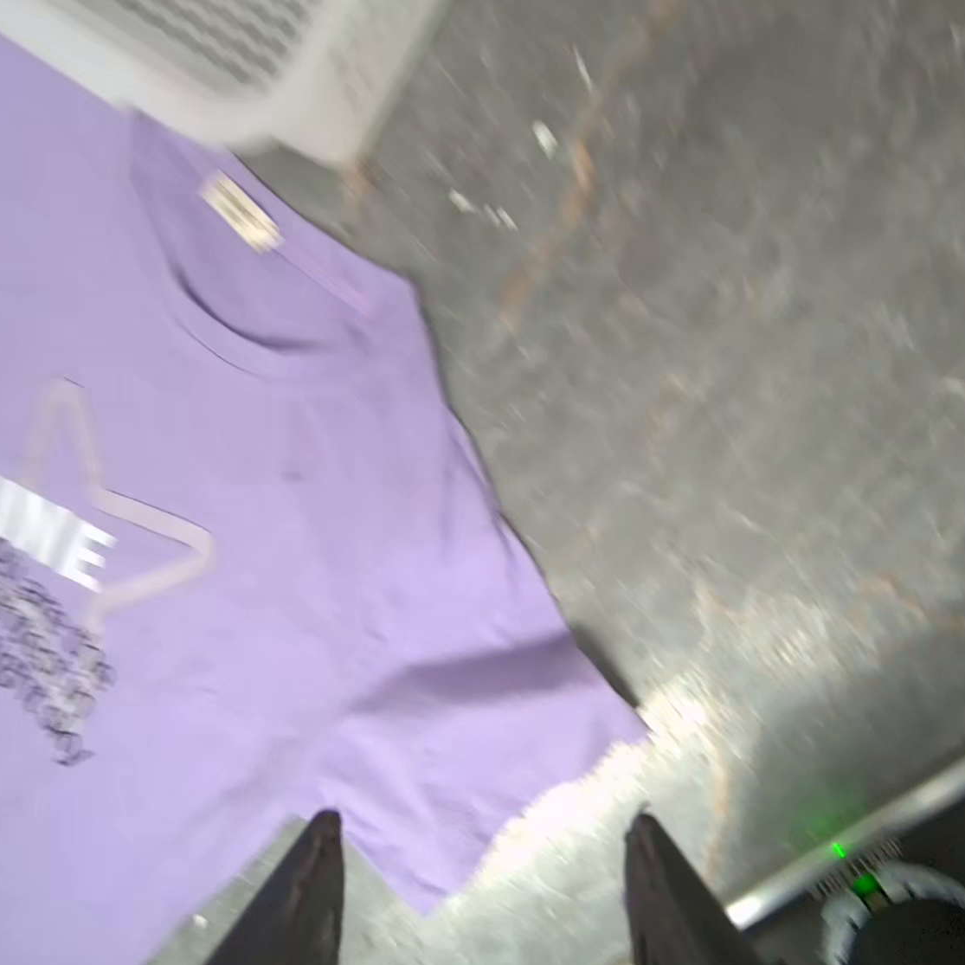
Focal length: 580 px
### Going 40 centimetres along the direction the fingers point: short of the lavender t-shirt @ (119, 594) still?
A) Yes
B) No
B)

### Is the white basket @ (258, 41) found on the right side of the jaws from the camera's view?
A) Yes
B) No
B)

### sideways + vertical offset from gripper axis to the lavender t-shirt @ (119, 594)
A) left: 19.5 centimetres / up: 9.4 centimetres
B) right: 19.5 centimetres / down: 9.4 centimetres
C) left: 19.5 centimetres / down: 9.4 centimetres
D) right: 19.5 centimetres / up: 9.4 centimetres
C)

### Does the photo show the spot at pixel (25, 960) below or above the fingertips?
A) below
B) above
A)

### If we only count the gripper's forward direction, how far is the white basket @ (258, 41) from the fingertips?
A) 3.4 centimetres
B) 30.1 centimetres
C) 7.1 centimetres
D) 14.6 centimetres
B)

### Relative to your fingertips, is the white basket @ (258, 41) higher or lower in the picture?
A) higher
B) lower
A)

